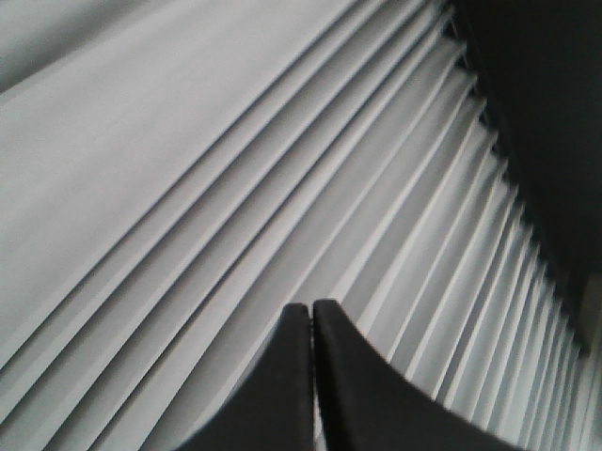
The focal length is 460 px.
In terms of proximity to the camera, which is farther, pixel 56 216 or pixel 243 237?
pixel 243 237

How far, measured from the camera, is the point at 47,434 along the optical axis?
80.8 cm

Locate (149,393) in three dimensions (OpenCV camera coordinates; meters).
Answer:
(-0.277, 0.368, 0.907)

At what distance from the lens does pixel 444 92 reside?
67.74 inches

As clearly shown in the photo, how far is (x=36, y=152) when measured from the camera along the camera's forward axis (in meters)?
0.813

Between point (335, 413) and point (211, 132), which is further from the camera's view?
point (211, 132)

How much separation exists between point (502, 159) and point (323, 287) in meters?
1.405

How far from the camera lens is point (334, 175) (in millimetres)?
1268

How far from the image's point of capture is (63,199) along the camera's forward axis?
0.840 metres

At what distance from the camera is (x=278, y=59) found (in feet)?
3.794

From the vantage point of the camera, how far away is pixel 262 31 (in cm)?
115.2

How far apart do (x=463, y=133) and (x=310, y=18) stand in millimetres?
819

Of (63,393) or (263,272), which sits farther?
(263,272)

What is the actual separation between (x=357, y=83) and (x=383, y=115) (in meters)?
0.147

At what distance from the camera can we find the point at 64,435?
821 millimetres

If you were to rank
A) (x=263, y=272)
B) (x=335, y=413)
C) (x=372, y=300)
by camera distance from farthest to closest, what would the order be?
(x=372, y=300)
(x=263, y=272)
(x=335, y=413)

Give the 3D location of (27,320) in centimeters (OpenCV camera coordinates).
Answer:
(-44.5, 19.5, 78.5)

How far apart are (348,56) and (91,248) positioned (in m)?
0.904

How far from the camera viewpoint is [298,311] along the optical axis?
10.6 cm

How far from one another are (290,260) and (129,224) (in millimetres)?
425

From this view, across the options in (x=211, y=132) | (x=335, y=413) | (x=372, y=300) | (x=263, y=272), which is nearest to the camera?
(x=335, y=413)

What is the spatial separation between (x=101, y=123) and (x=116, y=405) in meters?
0.506

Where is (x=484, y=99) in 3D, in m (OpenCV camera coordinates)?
(0.806, -0.444, 1.932)
